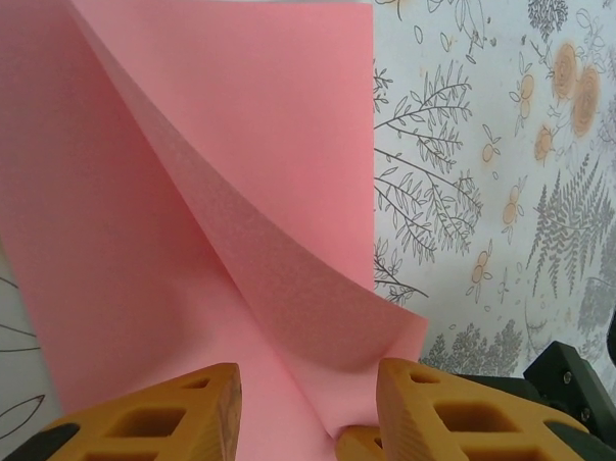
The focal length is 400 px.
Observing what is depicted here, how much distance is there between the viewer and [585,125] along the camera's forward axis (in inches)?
9.77

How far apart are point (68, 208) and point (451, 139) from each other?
135mm

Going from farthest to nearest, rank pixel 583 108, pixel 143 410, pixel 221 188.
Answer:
pixel 583 108 > pixel 221 188 > pixel 143 410

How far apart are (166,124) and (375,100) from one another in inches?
2.73

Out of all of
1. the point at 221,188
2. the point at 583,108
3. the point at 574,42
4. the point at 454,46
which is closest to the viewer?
the point at 221,188

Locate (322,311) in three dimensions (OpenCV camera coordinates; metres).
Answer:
(0.004, 0.023, 0.114)

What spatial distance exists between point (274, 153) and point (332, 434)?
99mm

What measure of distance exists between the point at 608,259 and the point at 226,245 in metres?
0.37

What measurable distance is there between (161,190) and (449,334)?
6.10 inches

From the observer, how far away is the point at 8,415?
8.0cm

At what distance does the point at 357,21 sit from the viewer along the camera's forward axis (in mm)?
116

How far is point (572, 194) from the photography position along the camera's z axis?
0.849ft

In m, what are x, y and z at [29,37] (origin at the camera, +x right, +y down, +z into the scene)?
(-0.049, -0.034, 0.070)

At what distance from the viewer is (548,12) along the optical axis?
0.19 meters

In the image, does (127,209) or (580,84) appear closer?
(127,209)

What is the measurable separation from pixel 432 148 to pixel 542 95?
0.10m

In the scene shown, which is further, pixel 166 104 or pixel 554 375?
pixel 554 375

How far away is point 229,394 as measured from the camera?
0.08m

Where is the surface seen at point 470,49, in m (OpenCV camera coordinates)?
(0.062, -0.070, 0.155)

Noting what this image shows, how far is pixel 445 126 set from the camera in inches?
6.10

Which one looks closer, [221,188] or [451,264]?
[221,188]

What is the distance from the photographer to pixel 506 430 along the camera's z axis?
2.52 inches

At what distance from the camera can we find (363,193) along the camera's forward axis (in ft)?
0.43
